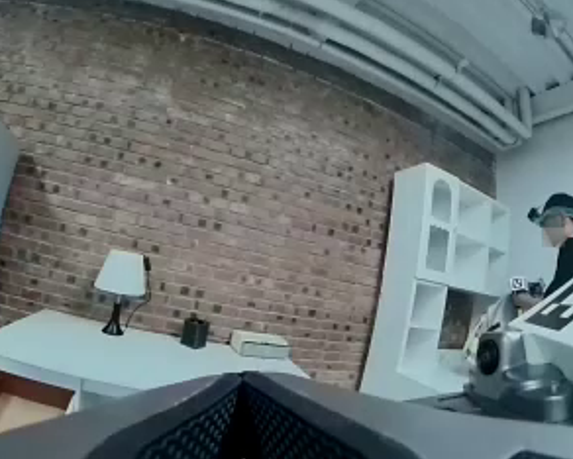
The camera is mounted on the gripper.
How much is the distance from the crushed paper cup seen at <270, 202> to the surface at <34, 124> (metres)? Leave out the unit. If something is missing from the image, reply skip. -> skip
Camera distance of the surface at <485, 136> (metres)? Leave out the unit. -> 2.35
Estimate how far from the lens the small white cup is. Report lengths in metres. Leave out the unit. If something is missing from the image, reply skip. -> skip
please estimate depth for the surface at <181, 95>
Report lengths in metres. Leave out the unit. -> 1.46
Any drawer in view? -> Yes.
